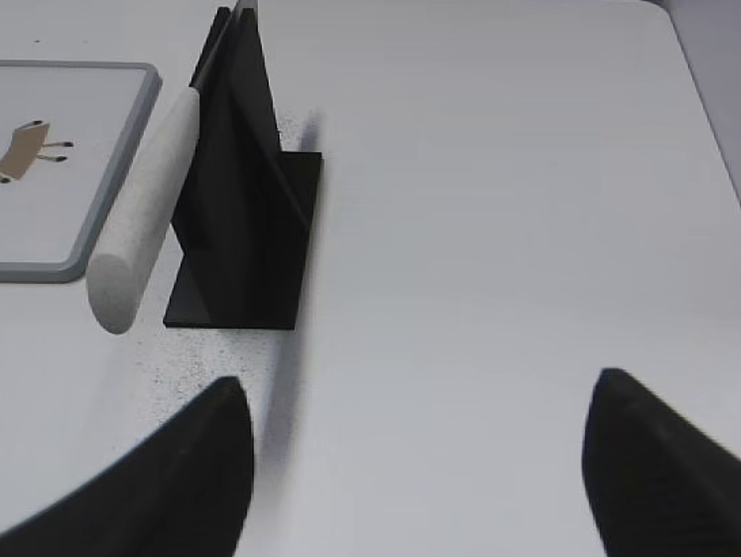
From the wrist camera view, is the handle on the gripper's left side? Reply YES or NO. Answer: YES
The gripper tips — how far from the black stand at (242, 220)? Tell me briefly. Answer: Something like 294 millimetres.
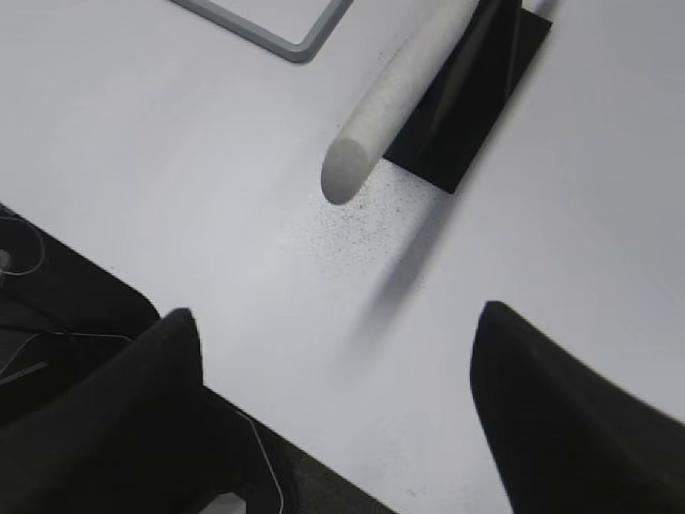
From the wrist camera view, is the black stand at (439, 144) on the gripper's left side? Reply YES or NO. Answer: NO
